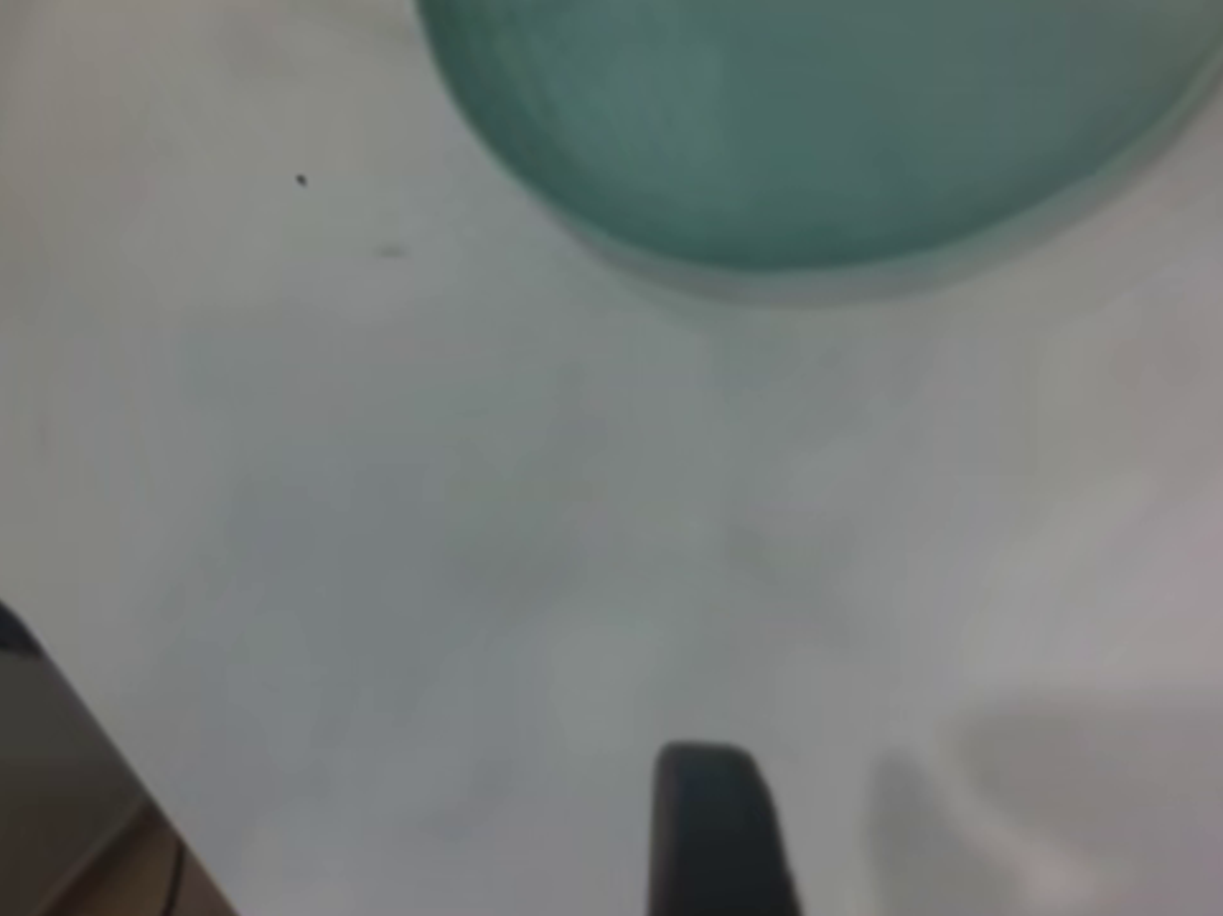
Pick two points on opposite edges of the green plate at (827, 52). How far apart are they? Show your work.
Physical size ≈ 17.1 cm
Edges: (438, 68), (1221, 68)
Apparent size = 1221 - 438 = 783 px
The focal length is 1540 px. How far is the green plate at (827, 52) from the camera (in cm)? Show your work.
Distance from the camera = focal length * physical size / apparent size = 1540 * 17.1 / 783 = 33.6 cm
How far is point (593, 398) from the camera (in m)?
0.365
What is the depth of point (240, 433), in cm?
39.5
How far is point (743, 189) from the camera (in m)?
0.357
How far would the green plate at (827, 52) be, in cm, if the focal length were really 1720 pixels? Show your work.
Distance from the camera = focal length * physical size / apparent size = 1720 * 17.1 / 783 = 37.6 cm
